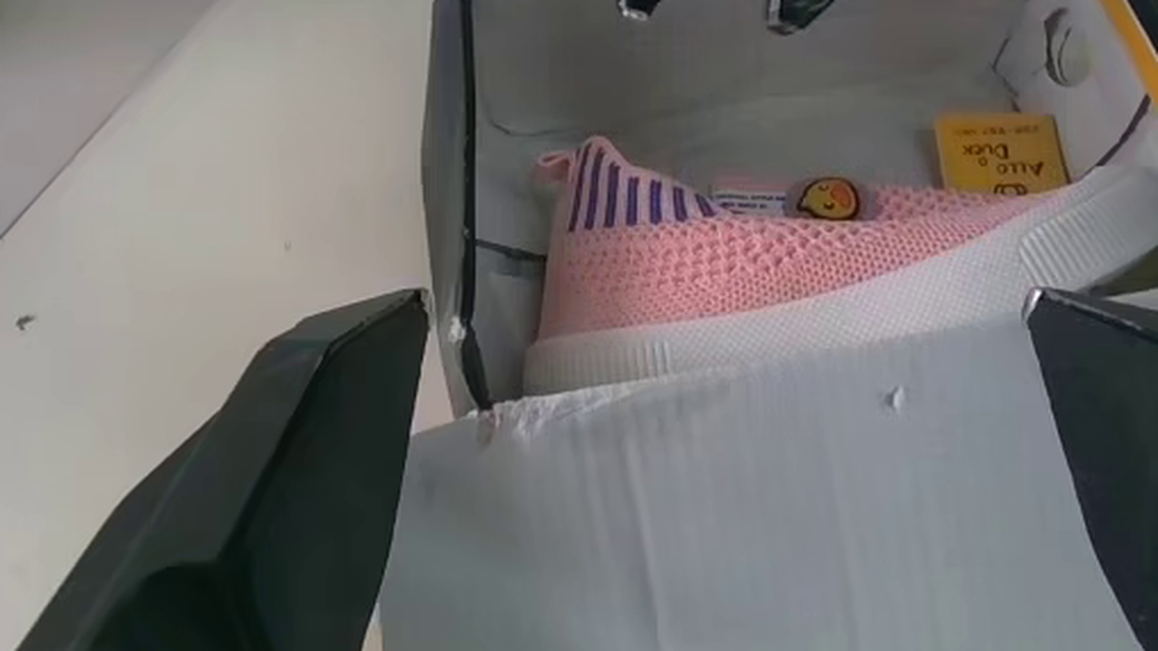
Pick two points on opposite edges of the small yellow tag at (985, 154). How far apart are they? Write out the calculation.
Physical span ≈ 3.2 cm
Edge pixels: (940, 154), (1061, 154)
Span in pixels = 1061 - 940 = 121 px
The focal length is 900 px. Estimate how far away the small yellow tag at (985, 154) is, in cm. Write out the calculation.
Depth = focal length · physical span / span in pixels = 900 · 3.2 / 121 = 23.8 cm
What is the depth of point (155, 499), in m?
0.064
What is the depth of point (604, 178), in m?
0.203
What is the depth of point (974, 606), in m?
0.133
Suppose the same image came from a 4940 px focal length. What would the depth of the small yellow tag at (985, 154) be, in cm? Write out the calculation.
Depth = focal length · physical span / span in pixels = 4940 · 3.2 / 121 = 130.6 cm
